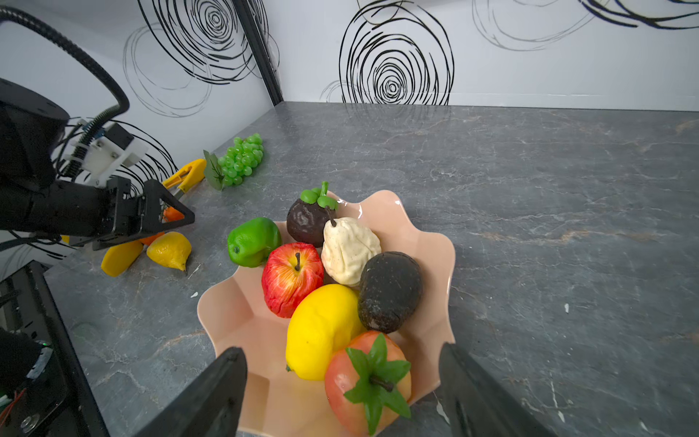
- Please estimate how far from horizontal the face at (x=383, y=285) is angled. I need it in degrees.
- ~10°
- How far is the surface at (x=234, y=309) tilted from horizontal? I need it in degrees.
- ~53°
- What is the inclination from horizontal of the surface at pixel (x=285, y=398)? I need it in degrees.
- ~35°
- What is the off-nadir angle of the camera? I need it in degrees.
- ~46°
